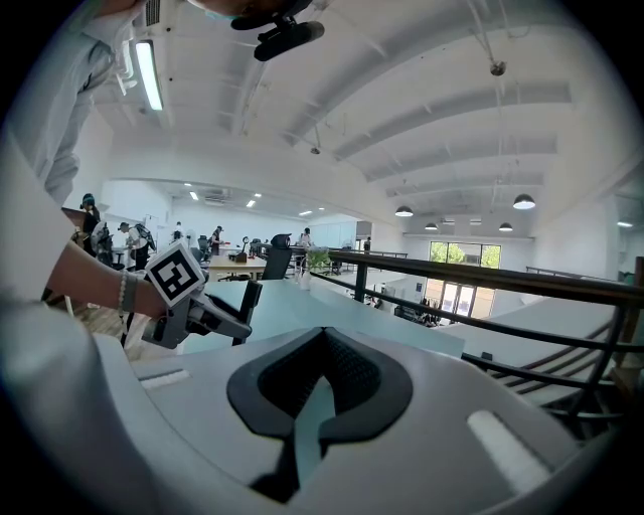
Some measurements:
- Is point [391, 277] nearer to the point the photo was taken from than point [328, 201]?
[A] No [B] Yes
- A
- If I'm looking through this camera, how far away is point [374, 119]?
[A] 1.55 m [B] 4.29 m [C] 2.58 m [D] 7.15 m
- C
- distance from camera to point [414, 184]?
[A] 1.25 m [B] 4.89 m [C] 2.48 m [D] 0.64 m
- B
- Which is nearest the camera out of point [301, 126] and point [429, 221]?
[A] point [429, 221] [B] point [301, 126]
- B
